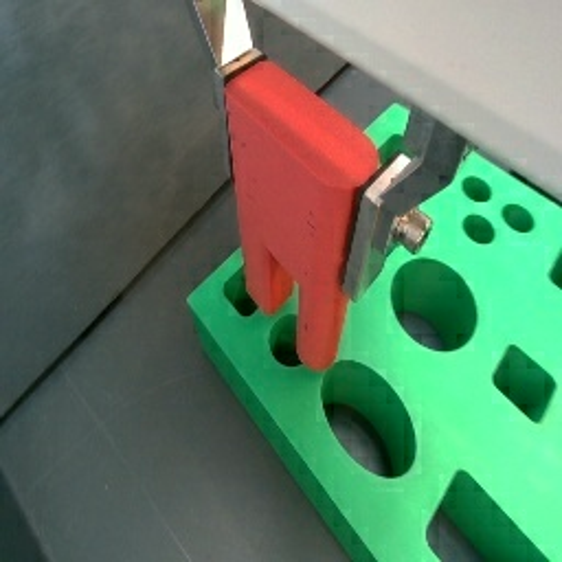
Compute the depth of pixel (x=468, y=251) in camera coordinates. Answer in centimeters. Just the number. 23.0
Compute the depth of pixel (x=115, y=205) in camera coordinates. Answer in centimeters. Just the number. 27.5
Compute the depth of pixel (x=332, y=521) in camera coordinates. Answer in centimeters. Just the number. 18.5
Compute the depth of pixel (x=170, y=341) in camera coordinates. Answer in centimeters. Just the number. 26.3
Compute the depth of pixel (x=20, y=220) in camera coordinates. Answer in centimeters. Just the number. 24.0
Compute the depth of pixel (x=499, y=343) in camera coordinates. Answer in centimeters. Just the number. 19.9
